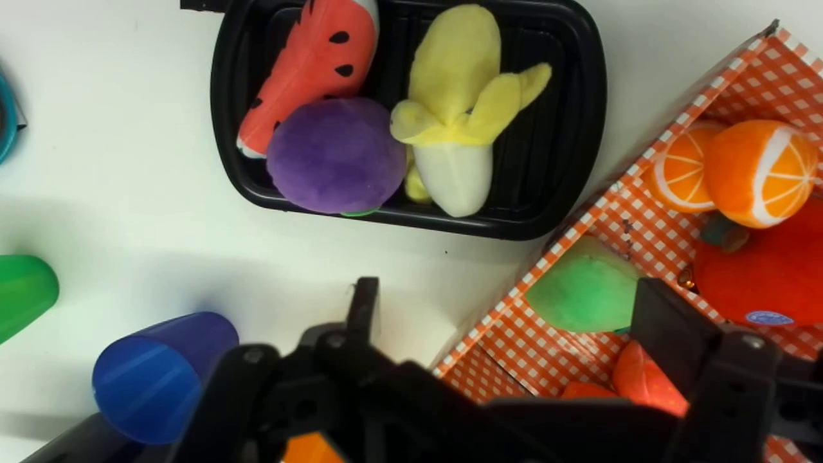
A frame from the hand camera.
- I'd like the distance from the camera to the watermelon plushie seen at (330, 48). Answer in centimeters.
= 28
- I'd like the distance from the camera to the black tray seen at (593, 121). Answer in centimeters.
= 30
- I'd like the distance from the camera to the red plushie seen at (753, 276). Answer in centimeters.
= 26
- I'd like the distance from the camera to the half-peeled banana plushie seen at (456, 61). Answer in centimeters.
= 27
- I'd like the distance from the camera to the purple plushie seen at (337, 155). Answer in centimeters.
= 27
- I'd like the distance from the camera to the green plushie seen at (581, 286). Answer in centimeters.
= 29
